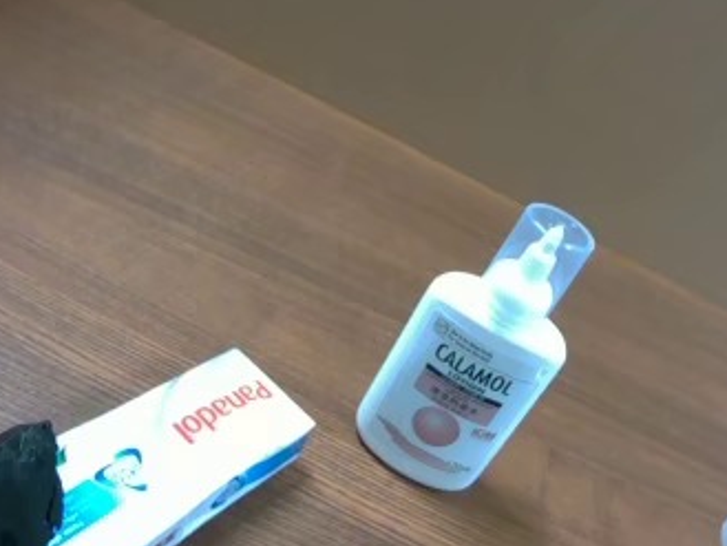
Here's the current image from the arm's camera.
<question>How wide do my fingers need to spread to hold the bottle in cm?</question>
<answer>In reality, the bottle is 6.1 centimetres wide.</answer>
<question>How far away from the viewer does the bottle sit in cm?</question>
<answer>From where the picture was taken, the bottle is about 28.5 centimetres away.</answer>
